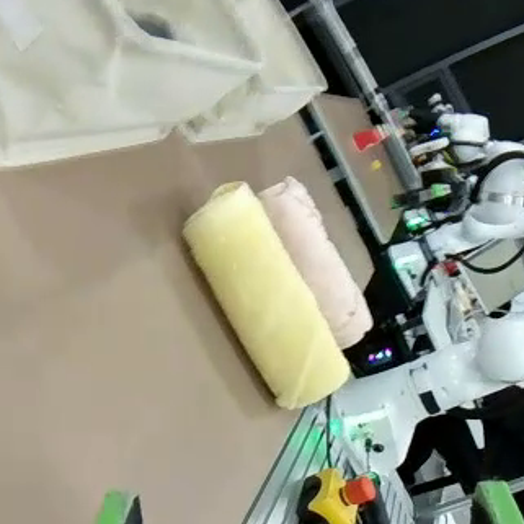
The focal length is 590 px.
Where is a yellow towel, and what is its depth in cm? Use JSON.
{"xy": [263, 288], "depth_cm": 52.9}
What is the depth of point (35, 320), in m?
0.340
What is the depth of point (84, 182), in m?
0.433
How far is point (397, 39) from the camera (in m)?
4.104
